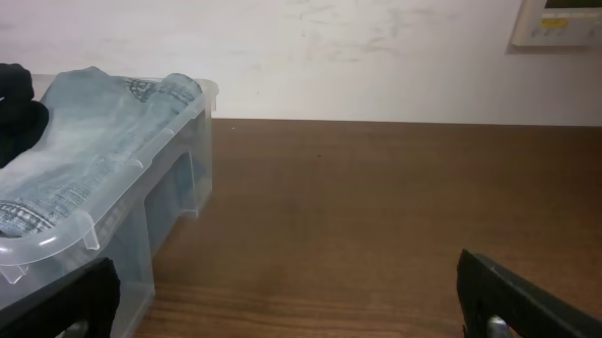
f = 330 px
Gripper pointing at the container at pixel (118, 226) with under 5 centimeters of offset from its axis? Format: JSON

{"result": false}

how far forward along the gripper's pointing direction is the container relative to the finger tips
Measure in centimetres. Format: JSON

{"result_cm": 10.1}

